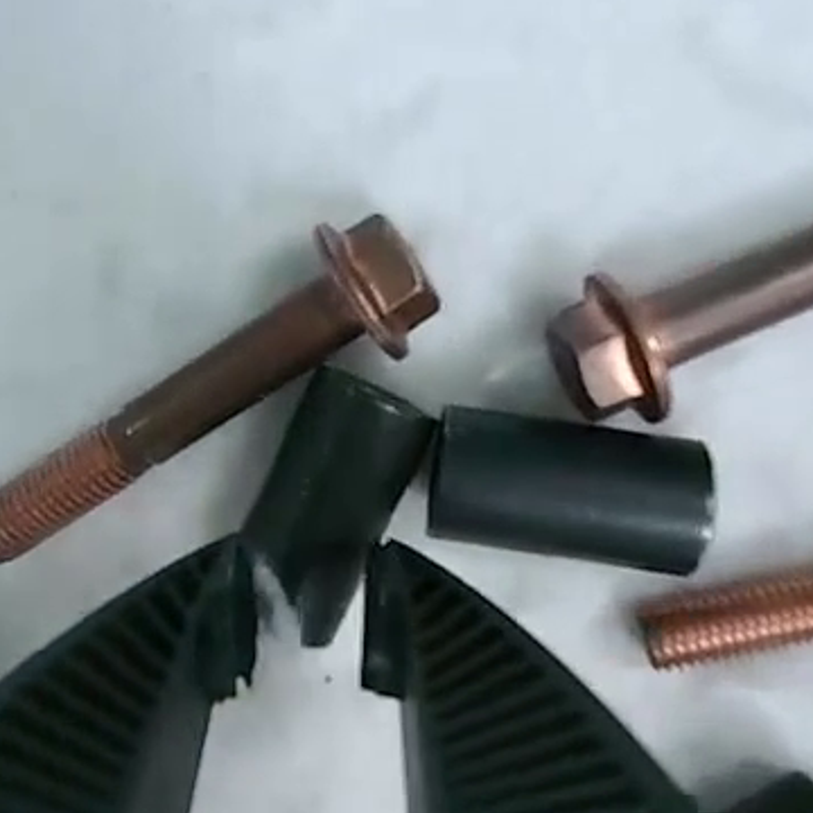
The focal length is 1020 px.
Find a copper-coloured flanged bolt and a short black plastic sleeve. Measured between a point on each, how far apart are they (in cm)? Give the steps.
Copper-coloured flanged bolt: at (199, 387), depth ≈ 13.0 cm
Short black plastic sleeve: at (335, 473), depth ≈ 12.6 cm
Difference across the image ≈ 2.0 cm
Depth difference = 13.0 - 12.6 = 0.4 cm
Straight-line distance = sqrt(difference across the image^2 + depth difference^2) = sqrt(2.0^2 + 0.4^2) = 2.0 cm
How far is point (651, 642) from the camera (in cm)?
13.0
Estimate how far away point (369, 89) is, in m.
0.13
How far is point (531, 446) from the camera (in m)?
0.12
